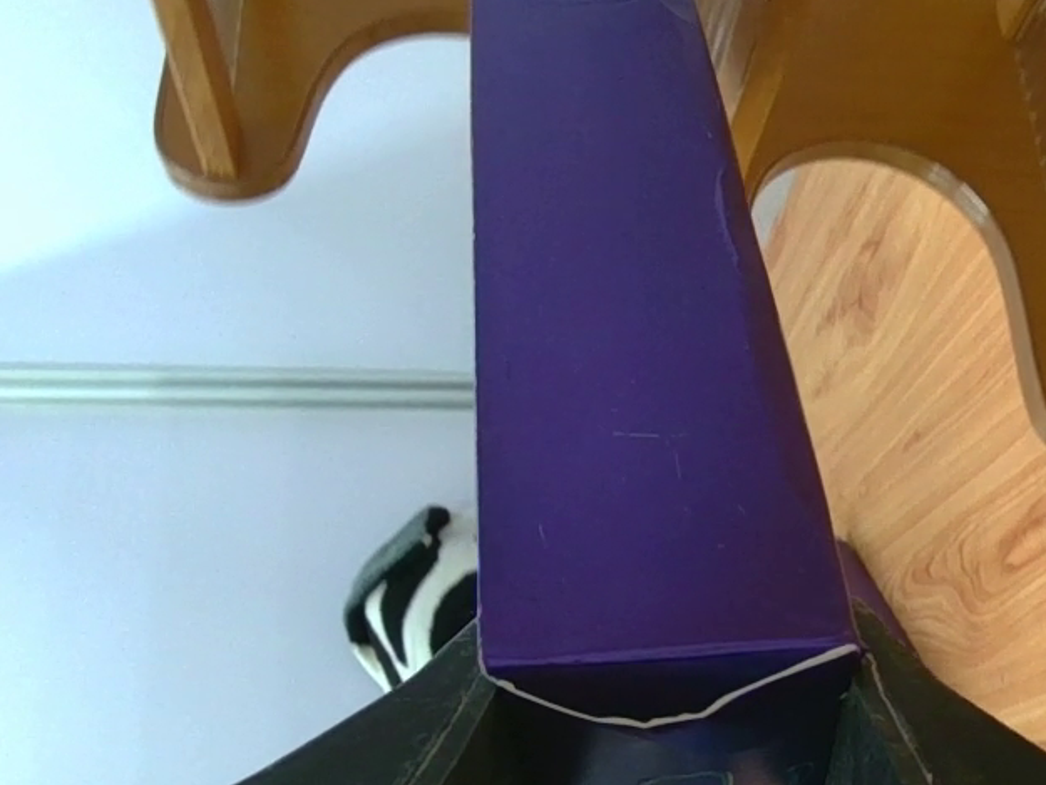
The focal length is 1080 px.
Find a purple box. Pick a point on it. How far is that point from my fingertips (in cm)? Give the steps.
Where the fingertips would meet: pixel (673, 611), depth ≈ 14.9 cm
Purple box: pixel (665, 601), depth ≈ 11.0 cm
Ahead = object depth - fingertip depth = 11.0 - 14.9 = -3.9 cm
Right of the fingertips ≈ -0.1 cm
Down from the fingertips ≈ -0.5 cm
Distance = √(ahead² + right² + down²) = √((-3.9)² + (-0.1)² + (-0.5)²) = 3.9 cm
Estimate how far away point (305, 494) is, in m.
1.029
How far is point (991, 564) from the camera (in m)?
0.464
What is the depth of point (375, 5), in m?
0.346
